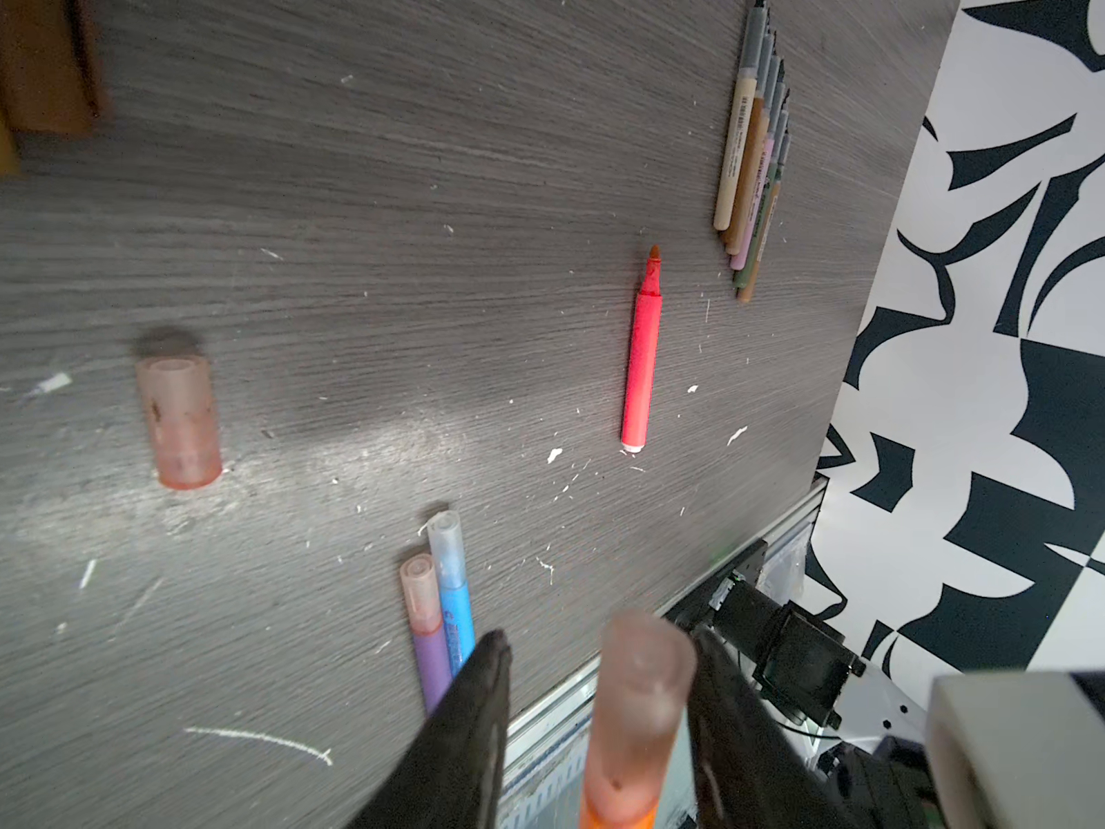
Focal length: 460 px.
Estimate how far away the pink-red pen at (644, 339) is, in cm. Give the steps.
Real size ≈ 12.0 cm
Endpoints: (631, 452), (655, 245)
Size in the image = √((655 - 631)² + (452 - 245)²) = 208 px
Depth = focal length · real size / size in the image = 460 · 12.0 / 208 = 26.5 cm
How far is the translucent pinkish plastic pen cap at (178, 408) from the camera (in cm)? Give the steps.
Real size ≈ 3.7 cm
Endpoints: (170, 356), (192, 488)
Size in the image = √((192 - 170)² + (488 - 356)²) = 134 px
Depth = focal length · real size / size in the image = 460 · 3.7 / 134 = 12.7 cm
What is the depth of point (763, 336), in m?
0.411
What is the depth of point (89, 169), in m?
0.115
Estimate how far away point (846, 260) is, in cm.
49.6
